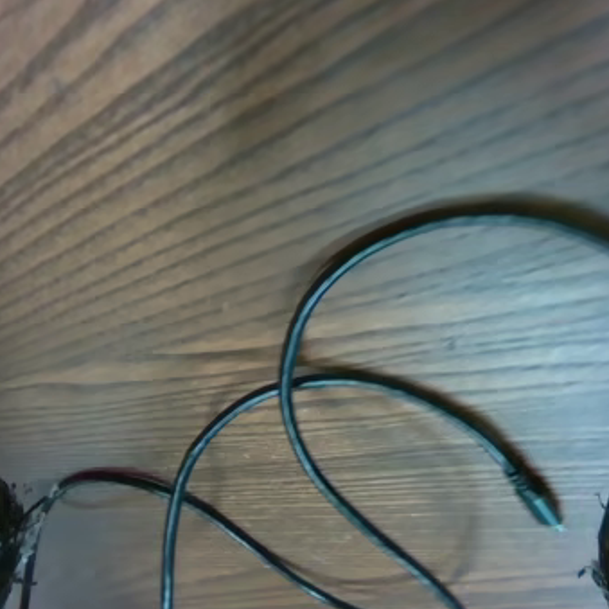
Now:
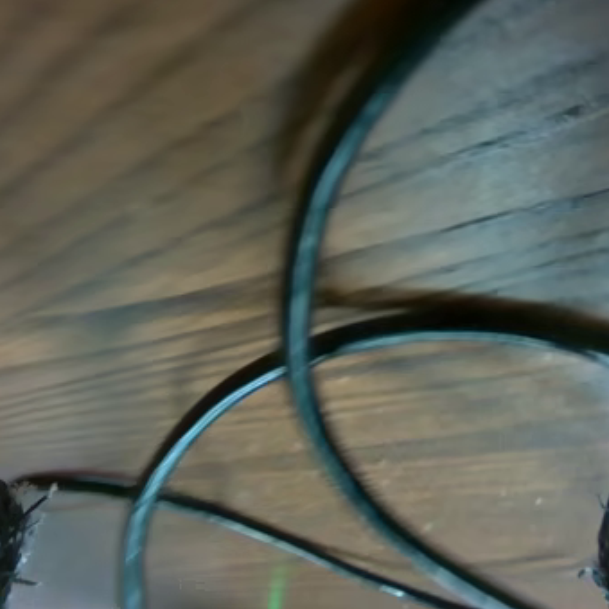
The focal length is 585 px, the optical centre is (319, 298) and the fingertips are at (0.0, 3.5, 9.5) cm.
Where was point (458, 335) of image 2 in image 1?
[362, 386]
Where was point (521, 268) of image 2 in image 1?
[390, 356]
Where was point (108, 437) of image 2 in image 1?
[156, 440]
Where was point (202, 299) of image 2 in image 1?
[242, 353]
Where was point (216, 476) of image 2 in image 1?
[215, 480]
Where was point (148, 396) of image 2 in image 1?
[194, 410]
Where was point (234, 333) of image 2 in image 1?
[254, 374]
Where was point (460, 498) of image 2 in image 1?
[369, 508]
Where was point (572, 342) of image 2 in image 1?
[414, 396]
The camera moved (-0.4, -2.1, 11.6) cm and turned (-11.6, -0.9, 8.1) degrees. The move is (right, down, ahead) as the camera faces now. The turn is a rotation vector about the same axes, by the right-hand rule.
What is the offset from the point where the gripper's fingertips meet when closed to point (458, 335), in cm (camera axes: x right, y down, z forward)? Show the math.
Match in image 1: (362, 386)
Lens distortion: small
With the camera's turn undone = (362, 386) rotated by (11.6, 0.9, -8.1) degrees = (374, 260)
Parallax in x = 374 - 458 = -84 px
Pixels from centre = 374 - 319 = 55 px
Depth = (focal length * move right - pixels from centre * move ahead) / parallax = (585 * (-0.4) - 55 * 11.6) / (-84) = (-234 - 638) / (-84) = -872 / (-84) = 10.4 cm
Right of the camera = (x - centre x) * depth / focal length = (458 - 319) * 10.4 / 585 = 2.5 cm
Down from the camera = (y - centre y) * depth / focal length = (335 - 298) * 10.4 / 585 = 0.7 cm
From the fingertips = (right, down, depth) - fingertips = (2.5, 0.7, 10.4) - (0.0, 3.5, 9.5) = (2.5, -2.8, 0.9) cm
Between the fingers? no
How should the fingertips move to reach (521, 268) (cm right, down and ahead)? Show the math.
Match in image 1: (390, 356)
Lens distortion: small
With the camera's turn undone = (390, 356) rotated by (11.6, 0.9, -8.1) degrees = (399, 226)
Parallax in x = 399 - 521 = -122 px
Pixels from centre = 399 - 319 = 80 px
Depth = (focal length * move right - pixels from centre * move ahead) / parallax = (585 * (-0.4) - 80 * 11.6) / (-122) = (-234 - 928) / (-122) = -1162 / (-122) = 9.5 cm
Right of the camera = (x - centre x) * depth / focal length = (521 - 319) * 9.5 / 585 = 3.3 cm
Down from the camera = (y - centre y) * depth / focal length = (268 - 298) * 9.5 / 585 = -0.5 cm
From the fingertips = (right, down, depth) - fingertips = (3.3, -0.5, 9.5) - (0.0, 3.5, 9.5) = (3.3, -4.0, 0.0) cm
Between the fingers? no
